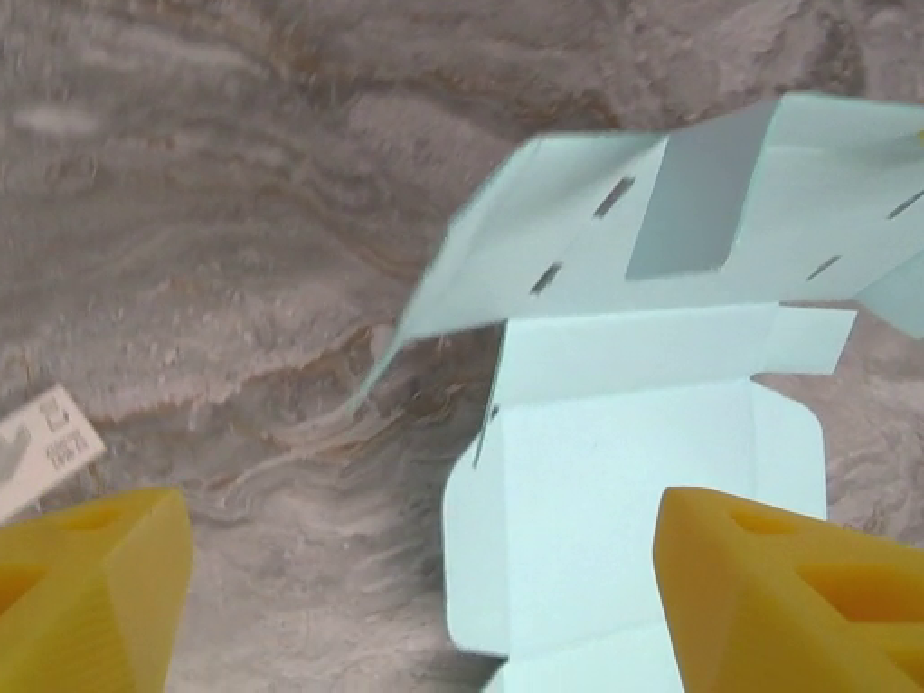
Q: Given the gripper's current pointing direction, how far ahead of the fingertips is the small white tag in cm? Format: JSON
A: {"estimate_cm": 12.7}
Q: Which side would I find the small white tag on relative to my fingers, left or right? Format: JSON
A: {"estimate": "left"}
